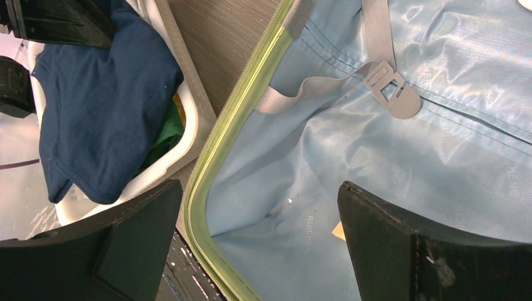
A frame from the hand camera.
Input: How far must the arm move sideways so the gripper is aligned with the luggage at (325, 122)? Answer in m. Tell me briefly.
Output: That's 0.068m to the right.
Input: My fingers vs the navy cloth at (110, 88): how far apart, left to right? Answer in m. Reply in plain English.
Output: 0.156m to the left to line up with the navy cloth.
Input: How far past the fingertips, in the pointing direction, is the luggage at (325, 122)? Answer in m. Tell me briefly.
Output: Roughly 0.121m.
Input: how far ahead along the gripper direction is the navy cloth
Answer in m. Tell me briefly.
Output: About 0.152m.
